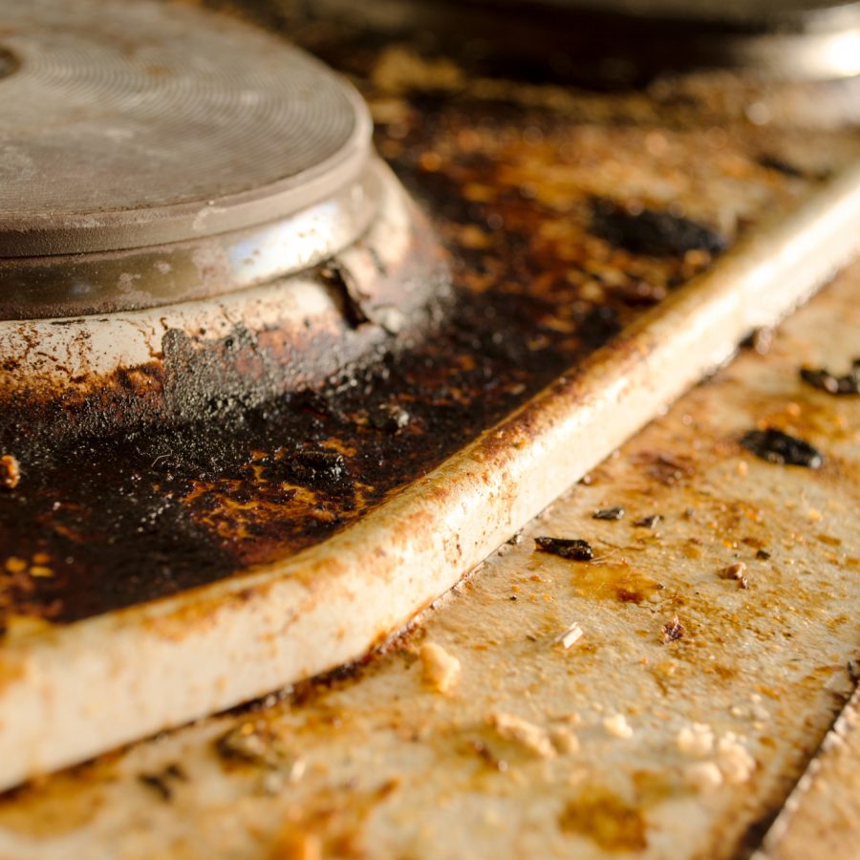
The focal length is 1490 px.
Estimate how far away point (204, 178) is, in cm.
21.4
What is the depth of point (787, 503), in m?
0.22
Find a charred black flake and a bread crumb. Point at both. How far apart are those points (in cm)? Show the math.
Charred black flake: at (653, 231), depth ≈ 29.6 cm
Bread crumb: at (524, 734), depth ≈ 17.3 cm
Difference in the image plane ≈ 8.1 cm
Depth difference = 29.6 − 17.3 = 12.3 cm
Total distance = √(difference in the image plane² + depth difference²) = √(8.1² + 12.3²) = 14.7 cm
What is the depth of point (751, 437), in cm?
23.9
